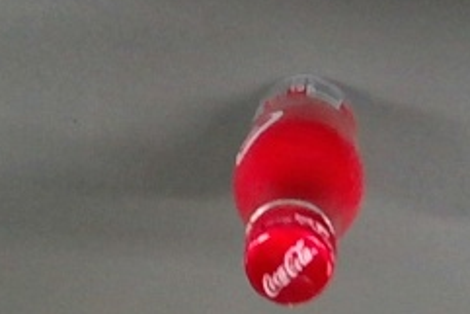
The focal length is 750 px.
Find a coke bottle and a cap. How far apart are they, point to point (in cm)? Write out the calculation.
Coke bottle: at (301, 168), depth ≈ 26.6 cm
Cap: at (291, 242), depth ≈ 21.9 cm
Offset in the image plane ≈ 1.9 cm
Depth offset = 26.6 - 21.9 = 4.7 cm
Total distance = √(offset in the image plane² + depth offset²) = √(1.9² + 4.7²) = 5.1 cm
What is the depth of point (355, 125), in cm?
39.6
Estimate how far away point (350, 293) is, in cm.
41.6
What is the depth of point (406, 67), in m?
0.389
